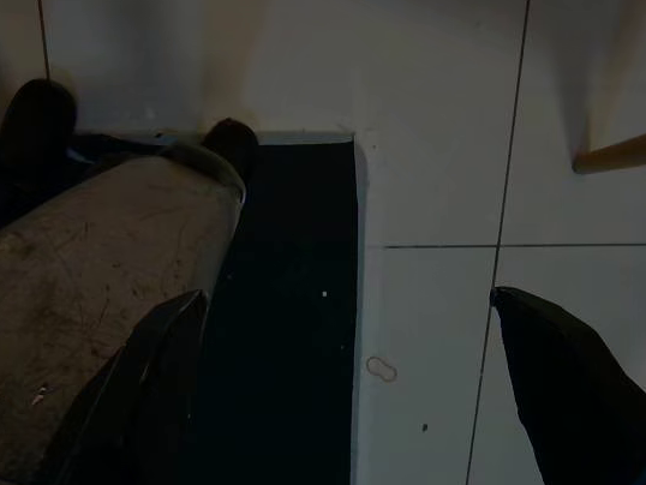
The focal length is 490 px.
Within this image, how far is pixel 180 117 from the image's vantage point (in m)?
0.603

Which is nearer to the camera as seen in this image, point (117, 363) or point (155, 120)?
point (117, 363)

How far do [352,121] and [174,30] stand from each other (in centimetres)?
24.7

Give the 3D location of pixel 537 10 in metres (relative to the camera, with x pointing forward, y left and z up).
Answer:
(0.643, -0.283, 0.307)

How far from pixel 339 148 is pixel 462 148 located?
17.1 cm

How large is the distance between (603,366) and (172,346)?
75 millimetres

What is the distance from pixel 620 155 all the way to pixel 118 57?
0.619 meters

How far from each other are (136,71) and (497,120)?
1.557 ft

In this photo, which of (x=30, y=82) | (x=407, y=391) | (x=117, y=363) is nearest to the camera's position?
(x=117, y=363)

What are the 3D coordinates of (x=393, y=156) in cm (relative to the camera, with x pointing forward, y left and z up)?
(65.5, -9.4, 11.6)

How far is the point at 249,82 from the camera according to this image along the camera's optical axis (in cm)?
60.9

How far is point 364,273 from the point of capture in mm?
682

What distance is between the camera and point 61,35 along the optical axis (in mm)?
572

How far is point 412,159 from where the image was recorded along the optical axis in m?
0.660

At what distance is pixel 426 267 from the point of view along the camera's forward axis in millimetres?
697

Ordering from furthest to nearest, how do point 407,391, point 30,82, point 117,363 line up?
point 407,391 > point 30,82 > point 117,363

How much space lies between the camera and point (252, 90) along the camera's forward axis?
2.005ft

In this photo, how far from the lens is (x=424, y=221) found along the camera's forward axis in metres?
0.681

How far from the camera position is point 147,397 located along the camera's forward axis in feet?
0.251

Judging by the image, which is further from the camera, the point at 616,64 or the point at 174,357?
the point at 616,64

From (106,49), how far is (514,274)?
625 mm

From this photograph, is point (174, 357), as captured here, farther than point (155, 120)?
No

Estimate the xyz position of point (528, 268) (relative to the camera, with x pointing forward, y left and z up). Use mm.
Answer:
(717, -300, -37)
